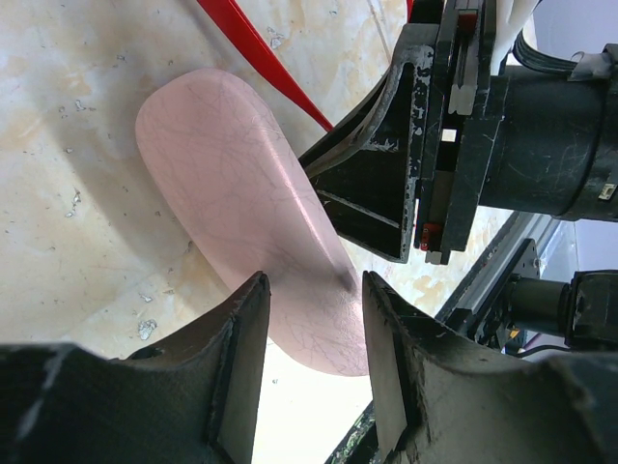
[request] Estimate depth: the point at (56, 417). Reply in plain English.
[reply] From the viewpoint of this photo, the point at (56, 417) is 3.5 cm away.
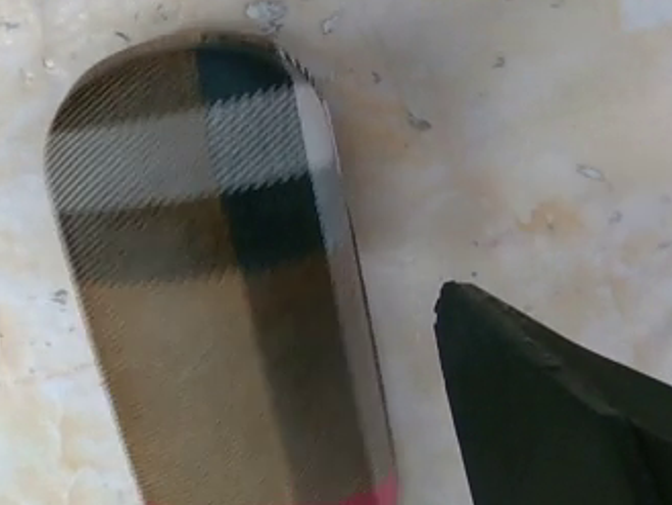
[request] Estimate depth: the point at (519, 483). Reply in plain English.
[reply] From the viewpoint of this photo, the point at (519, 483) is 11.6 cm away.
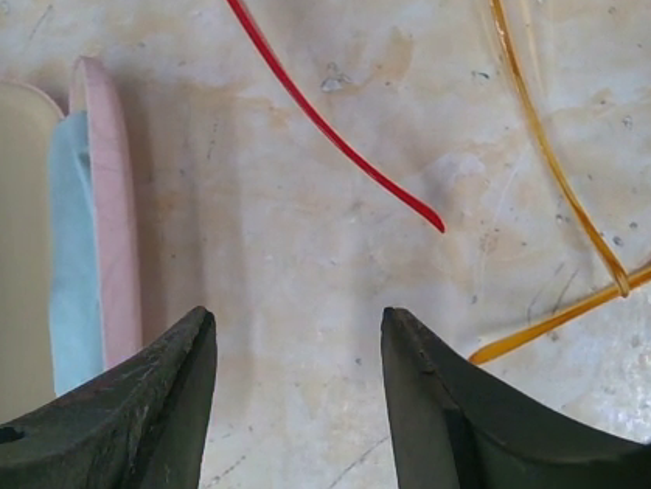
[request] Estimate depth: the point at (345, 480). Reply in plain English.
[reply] From the viewpoint of this photo, the point at (345, 480) is 24.1 cm away.
